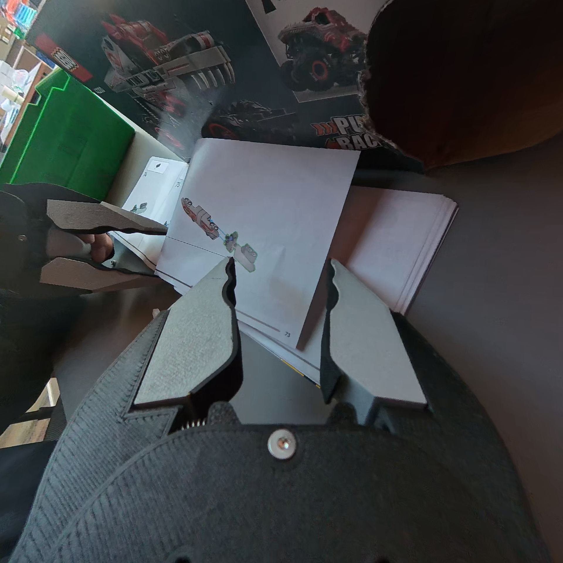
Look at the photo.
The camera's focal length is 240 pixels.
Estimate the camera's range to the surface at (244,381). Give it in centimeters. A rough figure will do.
17 centimeters.
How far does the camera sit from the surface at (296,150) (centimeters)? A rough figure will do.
16 centimeters.
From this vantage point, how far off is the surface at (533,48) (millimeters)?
113 millimeters.
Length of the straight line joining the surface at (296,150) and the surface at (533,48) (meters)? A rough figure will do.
0.12 meters.
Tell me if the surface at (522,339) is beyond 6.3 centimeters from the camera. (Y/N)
Y.
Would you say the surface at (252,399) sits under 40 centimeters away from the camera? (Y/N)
Y.
